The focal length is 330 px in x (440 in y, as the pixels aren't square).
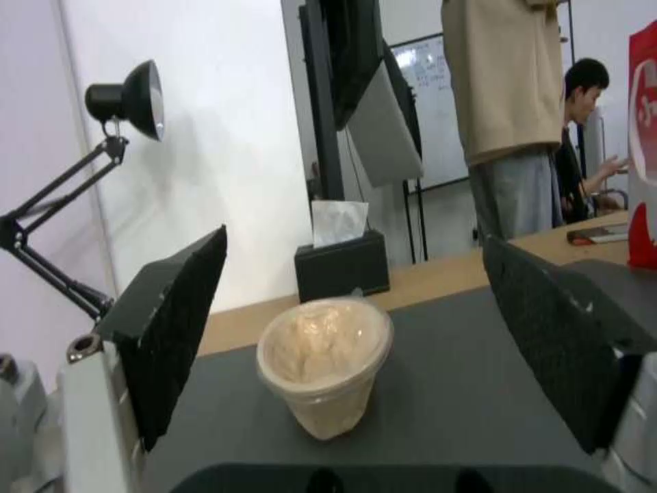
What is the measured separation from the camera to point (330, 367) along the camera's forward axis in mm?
421

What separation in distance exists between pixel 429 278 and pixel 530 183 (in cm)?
76.4

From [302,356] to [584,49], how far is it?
12.306ft

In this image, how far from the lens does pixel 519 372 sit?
368mm

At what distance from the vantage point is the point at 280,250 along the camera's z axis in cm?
87.5

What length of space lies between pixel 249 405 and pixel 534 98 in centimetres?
123.9

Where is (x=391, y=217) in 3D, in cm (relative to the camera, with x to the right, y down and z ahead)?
(61.3, -21.6, 324.4)

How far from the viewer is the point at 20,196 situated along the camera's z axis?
2.686 feet

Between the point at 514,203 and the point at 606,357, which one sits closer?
the point at 606,357

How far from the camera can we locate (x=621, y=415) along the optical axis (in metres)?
0.075

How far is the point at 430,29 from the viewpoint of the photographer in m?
2.956

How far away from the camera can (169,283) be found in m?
0.091

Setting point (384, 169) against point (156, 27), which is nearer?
point (156, 27)

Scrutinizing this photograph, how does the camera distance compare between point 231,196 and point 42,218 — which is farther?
point 231,196

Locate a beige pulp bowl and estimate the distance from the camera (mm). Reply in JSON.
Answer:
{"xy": [323, 363], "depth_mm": 425}

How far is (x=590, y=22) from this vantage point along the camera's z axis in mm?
2946

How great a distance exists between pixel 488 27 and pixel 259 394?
1262 mm

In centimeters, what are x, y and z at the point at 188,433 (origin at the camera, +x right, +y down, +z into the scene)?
(-16.3, 16.4, 38.6)
